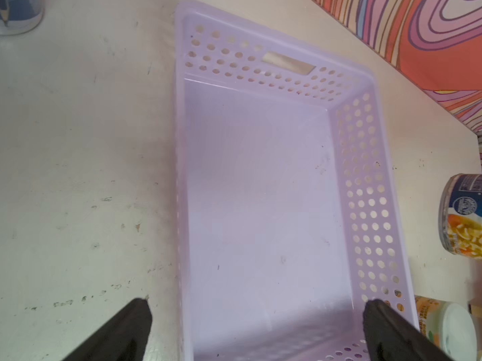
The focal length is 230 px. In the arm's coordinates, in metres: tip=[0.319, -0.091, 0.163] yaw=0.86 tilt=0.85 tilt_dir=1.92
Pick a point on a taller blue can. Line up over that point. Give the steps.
Taller blue can: pixel (2, 10)
Spot straight below the gripper: (183, 273)
Gap right in the image ~ -0.153 m
Gap up in the image ~ 0.187 m
Image right, in the arm's axes = (cos(yaw), sin(yaw)) = (cos(0.86), sin(0.86)) = (0.652, 0.758)
Image up, in the arm's axes = (-sin(yaw), cos(yaw)) = (-0.758, 0.652)
Move = gap right * image right + gap up * image up = -0.153 * (0.652, 0.758) + 0.187 * (-0.758, 0.652) = (-0.242, 0.006) m
Goal = tip + move = (0.319, -0.091) + (-0.242, 0.006) = (0.077, -0.085) m
Distance to move = sqrt((-0.242)**2 + 0.006**2) = 0.242 m
Lined up before the move (within 0.02 m)? 0.242 >= 0.02, so no
